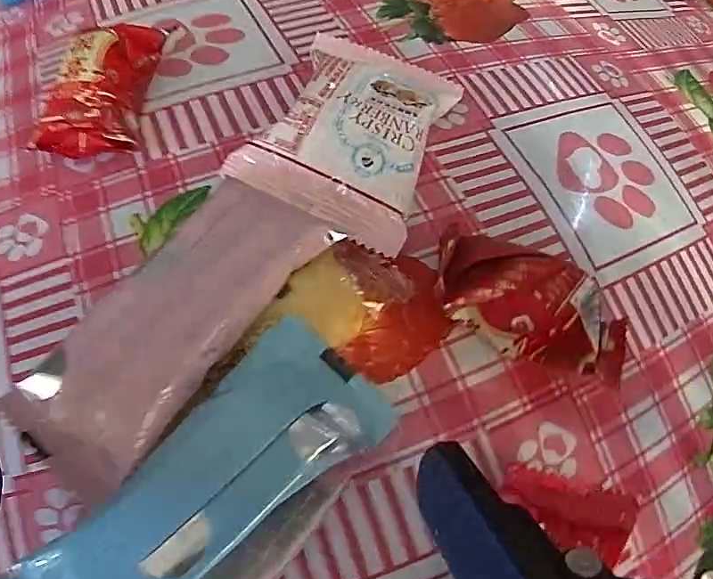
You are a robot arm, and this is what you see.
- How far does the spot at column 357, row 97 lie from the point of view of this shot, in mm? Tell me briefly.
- Around 163 mm.
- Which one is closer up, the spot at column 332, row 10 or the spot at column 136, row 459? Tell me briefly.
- That would be the spot at column 136, row 459.
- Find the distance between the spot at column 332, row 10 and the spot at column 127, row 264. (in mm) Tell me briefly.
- About 145 mm.
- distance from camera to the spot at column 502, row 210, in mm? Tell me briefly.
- It's 174 mm away.
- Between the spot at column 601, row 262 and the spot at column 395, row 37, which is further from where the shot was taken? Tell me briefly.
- Farther: the spot at column 395, row 37
